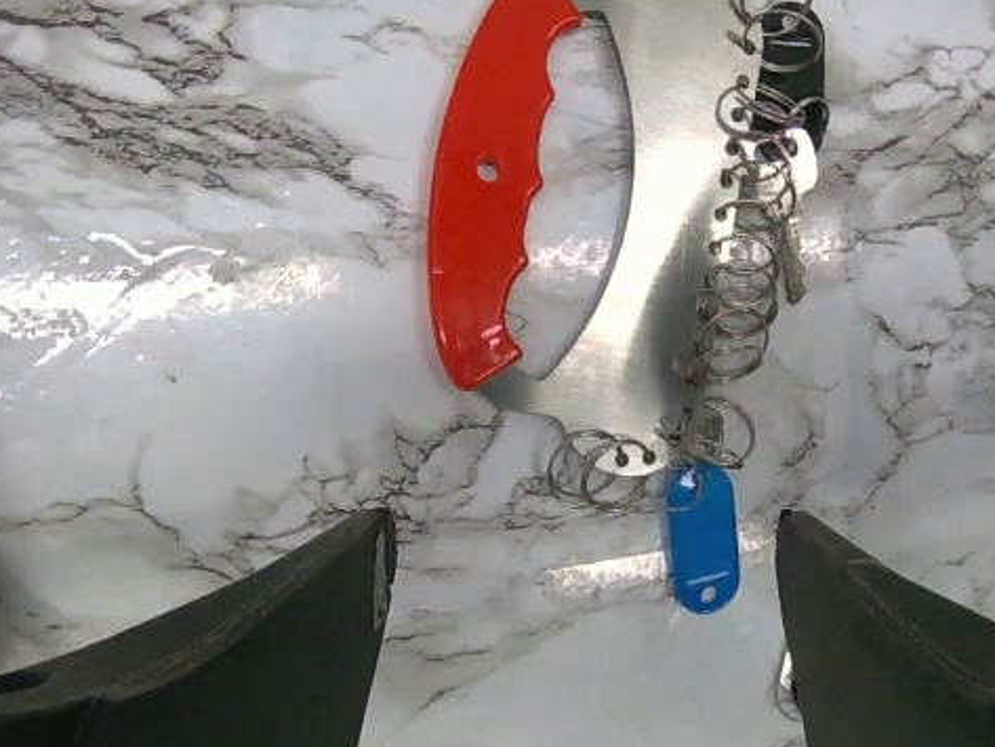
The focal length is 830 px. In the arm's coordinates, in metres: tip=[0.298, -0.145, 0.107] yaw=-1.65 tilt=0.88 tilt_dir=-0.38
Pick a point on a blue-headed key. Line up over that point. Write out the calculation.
Blue-headed key: at (701, 539)
Going straight down, the gripper lands at: (488, 477)
Error right in the image ≈ 0.065 m
Error up in the image ≈ -0.022 m
Image right, in the arm's axes = (cos(yaw), sin(yaw)) = (cos(-1.65), sin(-1.65)) = (-0.079, -0.997)
Image up, in the arm's axes = (-sin(yaw), cos(yaw)) = (0.997, -0.079)
Move = error right × image right + error up × image up = 0.065 × (-0.079, -0.997) + (-0.022) × (0.997, -0.079) = (-0.027, -0.063) m
New position = tip + move = (0.298, -0.145) + (-0.027, -0.063) = (0.271, -0.208) m
Length of the move = √((-0.027)² + (-0.063)²) = 0.069 m
Lined up already (within 0.02 m)? 0.069 ≥ 0.02, so no
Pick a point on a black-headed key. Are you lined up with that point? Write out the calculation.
Black-headed key: at (792, 59)
Going straight down, the gripper lands at: (488, 477)
Error right in the image ≈ 0.093 m
Error up in the image ≈ 0.126 m
Image right, in the arm's axes = (cos(yaw), sin(yaw)) = (cos(-1.65), sin(-1.65)) = (-0.079, -0.997)
Image up, in the arm's axes = (-sin(yaw), cos(yaw)) = (0.997, -0.079)
Move = error right × image right + error up × image up = 0.093 × (-0.079, -0.997) + 0.126 × (0.997, -0.079) = (0.118, -0.103) m
New position = tip + move = (0.298, -0.145) + (0.118, -0.103) = (0.416, -0.248) m
Length of the move = √(0.118² + (-0.103)²) = 0.157 m
Lined up (within 0.02 m)? 0.157 ≥ 0.02, so no
